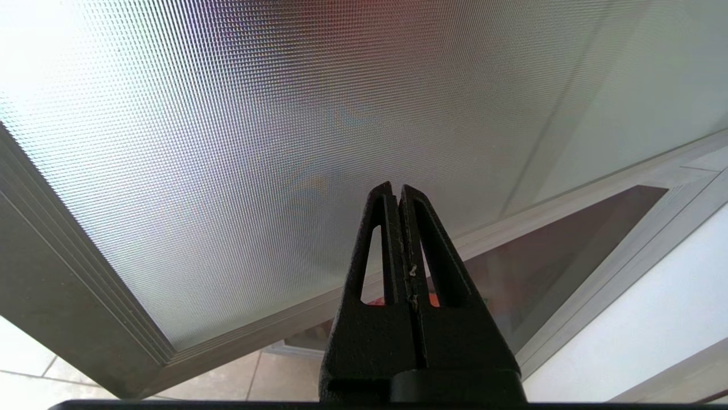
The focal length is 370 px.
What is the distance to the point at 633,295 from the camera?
1.864 feet

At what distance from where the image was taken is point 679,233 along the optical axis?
1.572 ft

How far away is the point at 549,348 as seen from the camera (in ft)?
2.468

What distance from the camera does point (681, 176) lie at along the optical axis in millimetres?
422

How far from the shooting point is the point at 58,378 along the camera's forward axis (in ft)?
3.433

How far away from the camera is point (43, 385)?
103.5 centimetres

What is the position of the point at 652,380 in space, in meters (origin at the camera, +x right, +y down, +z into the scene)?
(0.394, 0.244, 0.513)

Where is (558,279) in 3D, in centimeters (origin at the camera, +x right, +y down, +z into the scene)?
(30.3, 11.8, 58.9)

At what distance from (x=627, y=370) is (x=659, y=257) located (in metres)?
0.186

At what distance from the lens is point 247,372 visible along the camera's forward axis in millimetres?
1089

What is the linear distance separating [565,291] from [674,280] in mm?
147

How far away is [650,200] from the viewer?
0.452 m

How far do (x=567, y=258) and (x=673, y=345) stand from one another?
0.162 metres

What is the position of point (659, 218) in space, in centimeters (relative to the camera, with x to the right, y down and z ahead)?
(36.9, 1.8, 46.8)

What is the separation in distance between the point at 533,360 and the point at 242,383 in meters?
0.791

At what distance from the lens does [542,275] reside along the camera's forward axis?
0.590 metres

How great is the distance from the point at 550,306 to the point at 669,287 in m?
0.184
